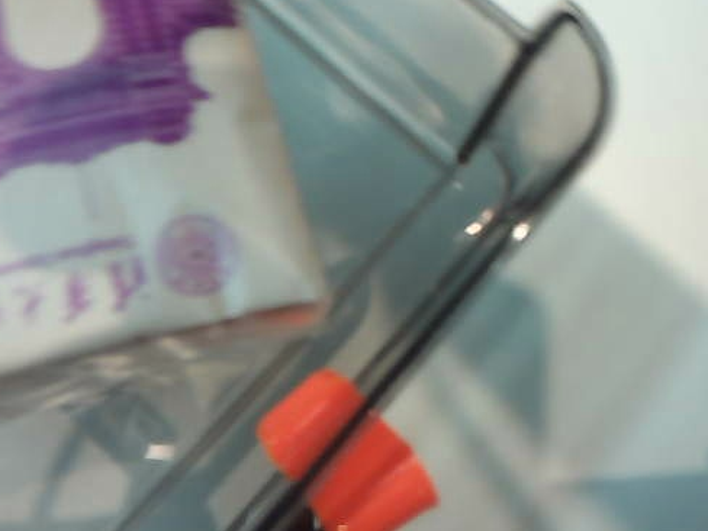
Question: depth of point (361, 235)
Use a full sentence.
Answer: From the lens, point (361, 235) is about 18.2 centimetres away.

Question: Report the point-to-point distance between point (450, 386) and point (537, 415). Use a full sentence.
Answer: The estimated distance from point (537, 415) to point (450, 386) is 2.4 centimetres.

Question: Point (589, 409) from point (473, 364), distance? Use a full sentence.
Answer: Taking depth into account, point (589, 409) and point (473, 364) are 3.3 centimetres apart.

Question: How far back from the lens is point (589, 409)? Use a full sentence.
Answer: Along the camera's viewing axis, point (589, 409) is 17.6 centimetres out.

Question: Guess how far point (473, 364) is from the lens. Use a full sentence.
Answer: Along the camera's viewing axis, point (473, 364) is 17.7 centimetres out.

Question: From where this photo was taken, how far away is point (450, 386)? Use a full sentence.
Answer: The camera sees point (450, 386) at a depth of 17.5 centimetres.

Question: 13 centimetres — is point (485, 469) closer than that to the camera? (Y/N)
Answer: N

